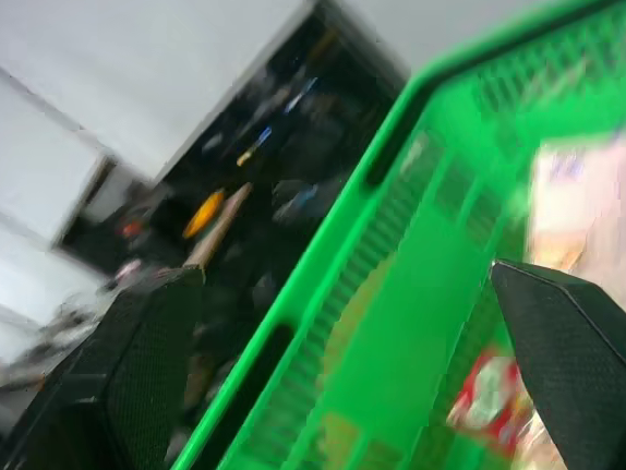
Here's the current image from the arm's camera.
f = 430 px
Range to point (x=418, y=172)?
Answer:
About 32.0 cm.
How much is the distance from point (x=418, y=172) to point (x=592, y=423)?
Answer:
About 26.5 cm.
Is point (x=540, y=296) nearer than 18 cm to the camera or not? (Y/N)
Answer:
Y.
